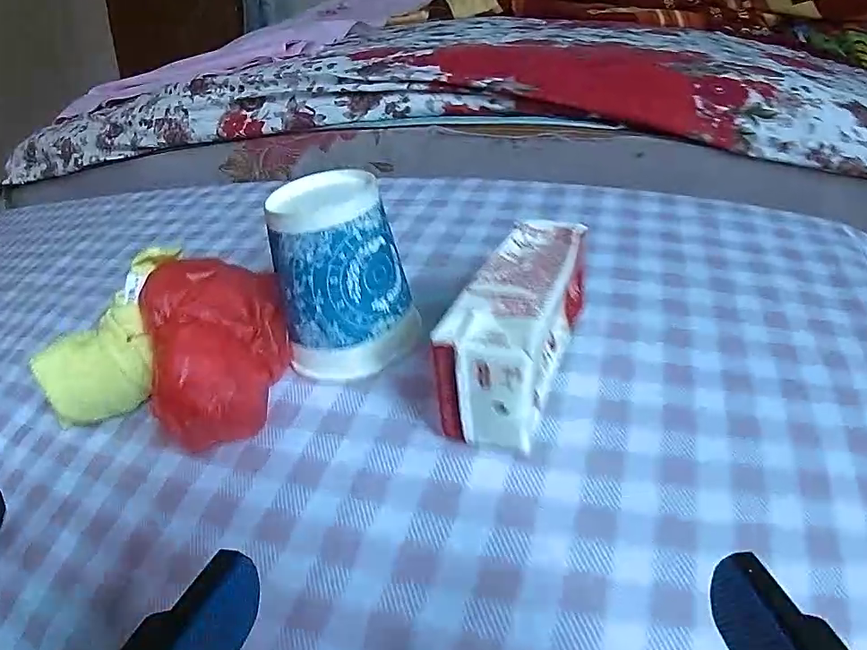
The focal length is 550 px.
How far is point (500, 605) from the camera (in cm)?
16.9
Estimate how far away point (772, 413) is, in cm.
22.1
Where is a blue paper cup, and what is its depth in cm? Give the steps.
Location: (354, 317)
Edges: (280, 287), (400, 262)
Size in pixels = sqrt((400 - 280)^2 + (287 - 262)^2) = 123 px
Actual size: about 5.6 cm
Depth = focal length * actual size / size in pixels = 550 * 5.6 / 123 = 25.0 cm
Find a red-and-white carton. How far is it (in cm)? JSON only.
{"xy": [499, 345], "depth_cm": 18.7}
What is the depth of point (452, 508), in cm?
20.0
